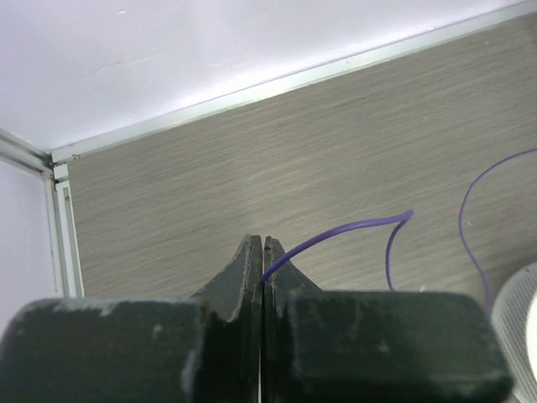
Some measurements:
distance from fingertips to the round white perforated spool @ x=515, y=297 (m) = 0.404
